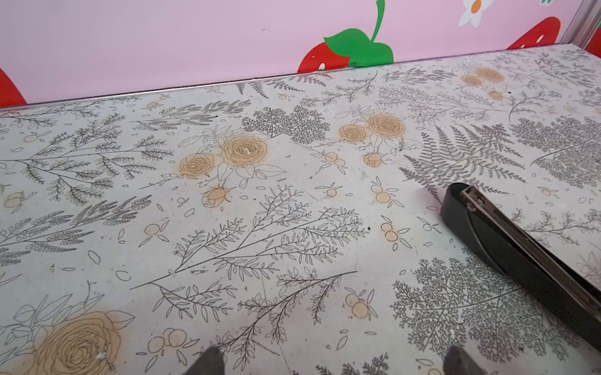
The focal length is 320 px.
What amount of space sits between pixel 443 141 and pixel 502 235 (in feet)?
0.440

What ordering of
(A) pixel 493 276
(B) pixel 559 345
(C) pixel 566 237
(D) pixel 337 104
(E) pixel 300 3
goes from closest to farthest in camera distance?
(B) pixel 559 345, (A) pixel 493 276, (C) pixel 566 237, (D) pixel 337 104, (E) pixel 300 3

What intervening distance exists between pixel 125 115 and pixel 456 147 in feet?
1.054

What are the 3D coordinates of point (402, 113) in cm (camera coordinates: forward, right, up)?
(34.5, 11.5, 7.7)

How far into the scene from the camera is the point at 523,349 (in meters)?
0.182

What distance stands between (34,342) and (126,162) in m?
0.132

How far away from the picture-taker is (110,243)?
0.229 metres

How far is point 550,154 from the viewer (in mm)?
307

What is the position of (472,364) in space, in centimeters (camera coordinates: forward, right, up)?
(8.0, 4.5, -4.3)

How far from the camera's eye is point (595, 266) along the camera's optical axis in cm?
22.1

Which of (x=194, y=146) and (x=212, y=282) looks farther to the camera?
(x=194, y=146)

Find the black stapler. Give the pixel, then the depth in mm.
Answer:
(502, 248), 205 mm

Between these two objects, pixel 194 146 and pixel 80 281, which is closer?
pixel 80 281

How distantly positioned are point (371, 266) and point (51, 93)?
357 mm

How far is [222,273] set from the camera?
0.706ft

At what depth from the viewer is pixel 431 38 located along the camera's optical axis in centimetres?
46.2

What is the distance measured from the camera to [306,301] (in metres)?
0.203

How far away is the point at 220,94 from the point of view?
1.156 ft
